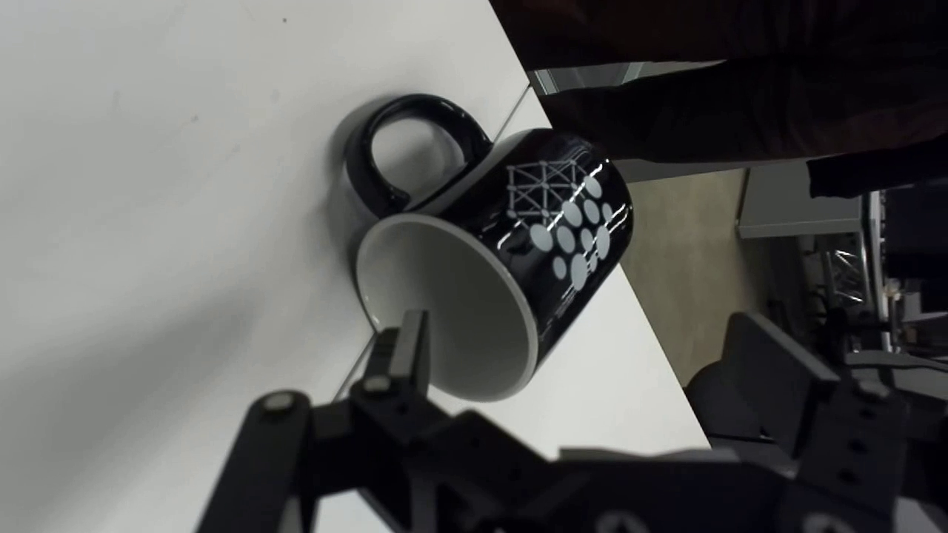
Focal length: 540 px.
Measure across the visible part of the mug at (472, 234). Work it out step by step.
Real span ≈ 11.2 cm
Endpoints: (348, 141), (577, 314)
Apparent span = √((577 - 348)² + (314 - 141)²) = 287 px
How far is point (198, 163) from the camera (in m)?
0.182
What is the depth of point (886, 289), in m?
4.173
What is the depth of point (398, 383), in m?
0.119
